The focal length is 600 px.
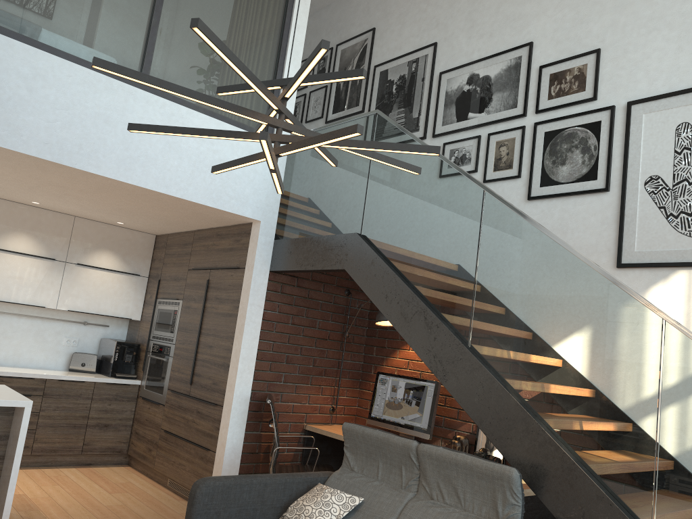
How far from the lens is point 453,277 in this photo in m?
3.62

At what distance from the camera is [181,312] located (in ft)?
18.9

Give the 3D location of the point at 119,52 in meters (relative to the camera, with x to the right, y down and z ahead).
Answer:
(-1.63, -1.49, 4.32)

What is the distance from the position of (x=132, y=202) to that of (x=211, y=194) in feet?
2.42

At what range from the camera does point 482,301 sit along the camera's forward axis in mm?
3435

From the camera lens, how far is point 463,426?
4.75 meters

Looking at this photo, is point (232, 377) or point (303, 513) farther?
point (232, 377)

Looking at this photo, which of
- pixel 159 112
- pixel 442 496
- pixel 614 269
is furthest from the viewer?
pixel 159 112

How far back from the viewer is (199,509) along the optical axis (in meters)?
3.17

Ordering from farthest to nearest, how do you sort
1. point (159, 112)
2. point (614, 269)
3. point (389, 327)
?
point (389, 327), point (159, 112), point (614, 269)

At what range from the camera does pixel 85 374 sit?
19.9 ft

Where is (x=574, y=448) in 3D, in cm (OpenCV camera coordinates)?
(109, 90, 287)

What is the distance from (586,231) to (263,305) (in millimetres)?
2579

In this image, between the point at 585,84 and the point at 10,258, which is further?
the point at 10,258

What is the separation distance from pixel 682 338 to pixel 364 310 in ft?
11.2

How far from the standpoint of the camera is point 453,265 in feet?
12.0

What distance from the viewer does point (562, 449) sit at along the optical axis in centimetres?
287

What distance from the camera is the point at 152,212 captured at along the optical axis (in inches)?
208

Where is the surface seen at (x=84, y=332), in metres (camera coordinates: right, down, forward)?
(-2.77, 0.78, 6.37)

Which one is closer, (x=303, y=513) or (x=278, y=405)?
(x=303, y=513)

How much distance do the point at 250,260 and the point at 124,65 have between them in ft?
5.79

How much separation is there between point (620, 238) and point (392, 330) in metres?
2.20

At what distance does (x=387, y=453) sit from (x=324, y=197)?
2.09 metres
